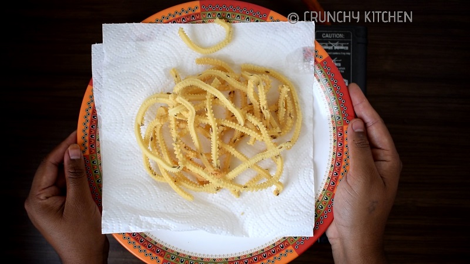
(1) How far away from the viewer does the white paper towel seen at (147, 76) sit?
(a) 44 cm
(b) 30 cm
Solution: a
